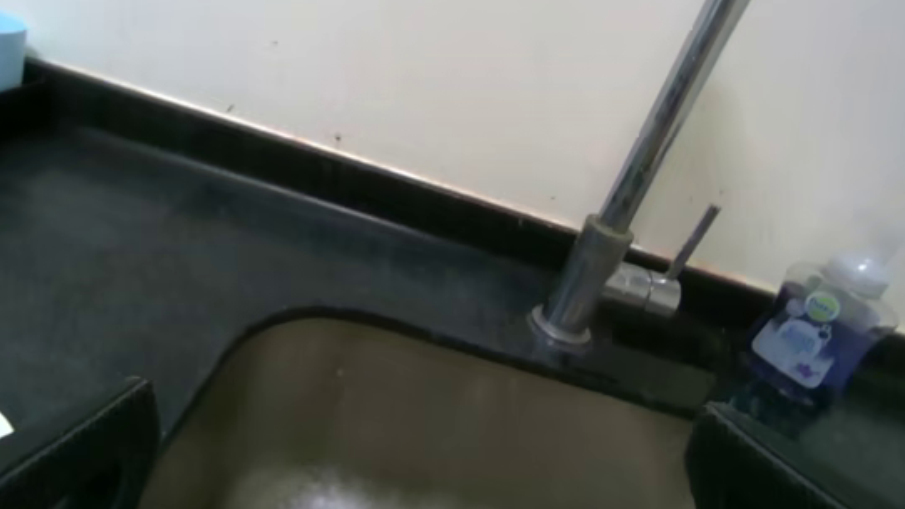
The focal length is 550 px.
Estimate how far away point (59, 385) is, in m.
0.271
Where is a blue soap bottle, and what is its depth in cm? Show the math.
Location: (828, 318)
Opposite edges: (769, 384), (875, 259)
Span in the image = sqrt((875 - 769)^2 + (384 - 259)^2) = 164 px
True span ≈ 12.8 cm
Depth = focal length * true span / span in the image = 550 * 12.8 / 164 = 42.9 cm
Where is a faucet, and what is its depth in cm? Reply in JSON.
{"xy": [601, 277], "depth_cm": 40.5}
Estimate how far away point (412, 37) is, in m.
0.461
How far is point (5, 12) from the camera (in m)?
0.483
